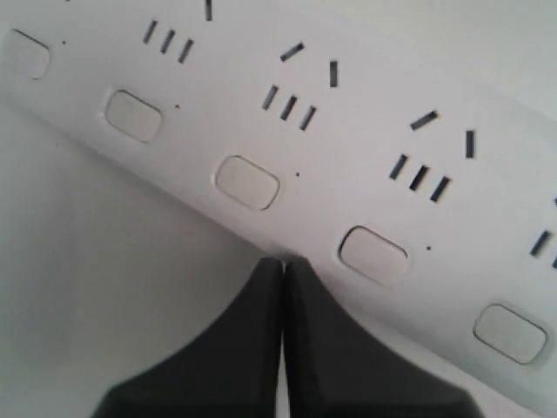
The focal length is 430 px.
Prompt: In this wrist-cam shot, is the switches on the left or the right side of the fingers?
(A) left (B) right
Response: A

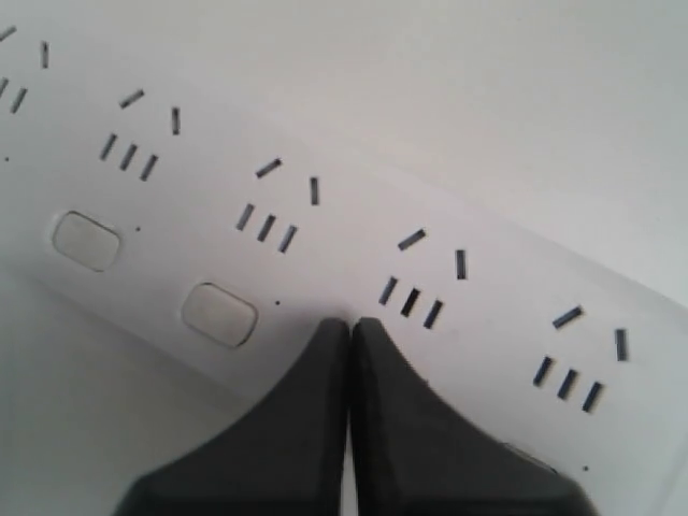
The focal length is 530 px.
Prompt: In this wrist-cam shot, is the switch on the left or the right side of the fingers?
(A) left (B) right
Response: A

